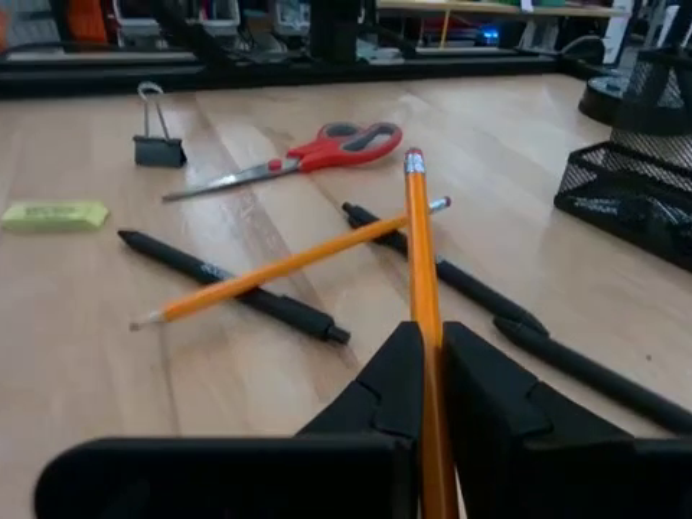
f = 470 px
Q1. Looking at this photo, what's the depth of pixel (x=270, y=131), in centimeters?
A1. 41.5 cm

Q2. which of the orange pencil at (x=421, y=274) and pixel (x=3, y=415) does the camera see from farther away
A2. Pixel (x=3, y=415)

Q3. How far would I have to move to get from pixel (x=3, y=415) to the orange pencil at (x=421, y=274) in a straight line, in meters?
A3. 0.157 m

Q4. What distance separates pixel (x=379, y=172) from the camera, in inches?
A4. 14.0 in

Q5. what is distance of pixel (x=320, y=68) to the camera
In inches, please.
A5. 21.3 in

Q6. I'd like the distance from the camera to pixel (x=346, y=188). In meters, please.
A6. 0.329 m

